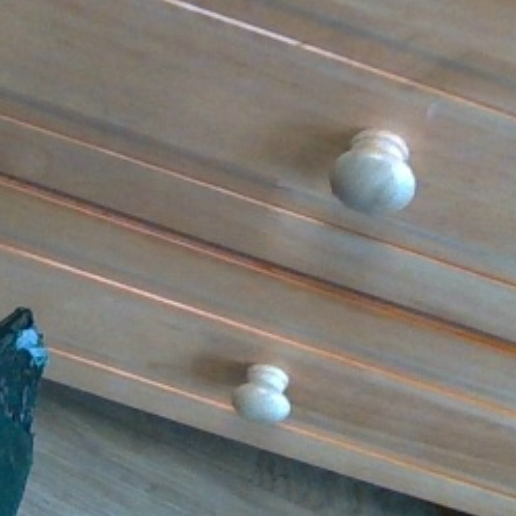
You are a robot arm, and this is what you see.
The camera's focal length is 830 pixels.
To fit around the round pale knob at pixel <374, 181>, the fingers should spread 2.3 cm.
The camera's distance to the round pale knob at pixel <374, 181> comes out to 23.8 cm.
The camera's distance to the drawer at pixel <158, 322> comes out to 34.9 cm.
